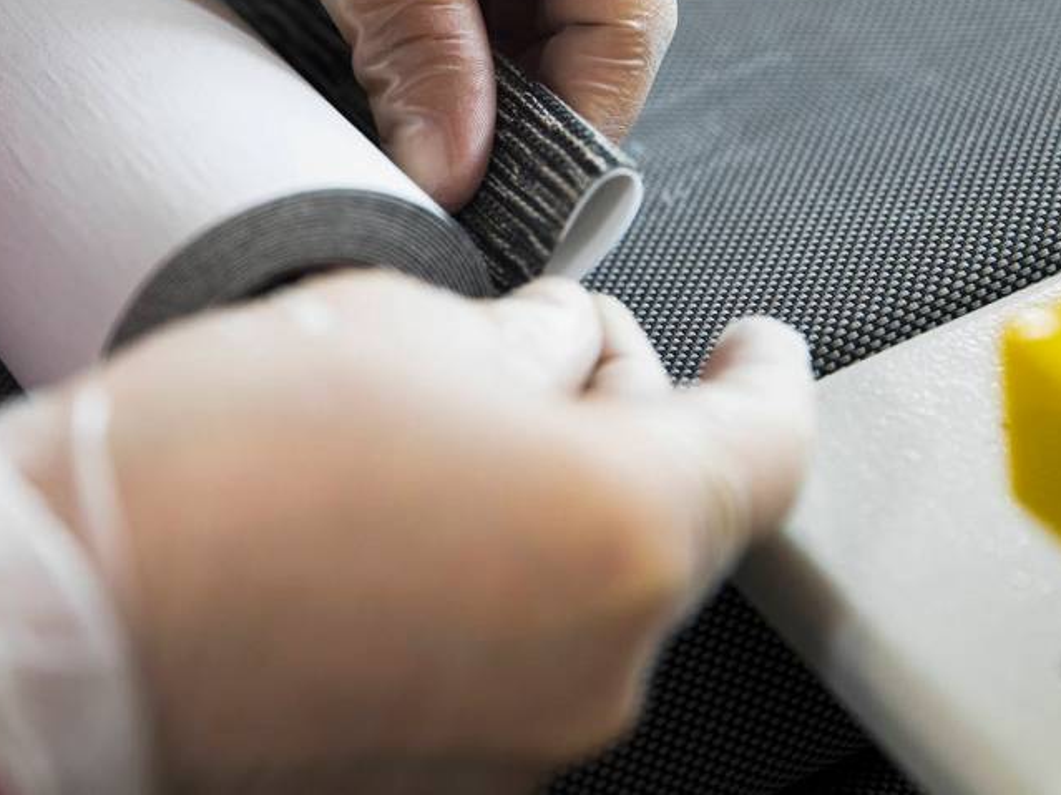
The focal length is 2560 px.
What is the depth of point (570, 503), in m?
0.417
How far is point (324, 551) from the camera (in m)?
0.411
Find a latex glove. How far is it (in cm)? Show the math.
Pixel: (415, 526)
Edge pixels: (103, 560), (801, 467)
Apparent size = √((801 − 103)² + (560 − 467)²) = 704 px
Actual size ≈ 11.5 cm
Distance from the camera = focal length × actual size ÷ apparent size = 2560 × 11.5 ÷ 704 = 41.8 cm
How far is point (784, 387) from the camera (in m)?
0.459
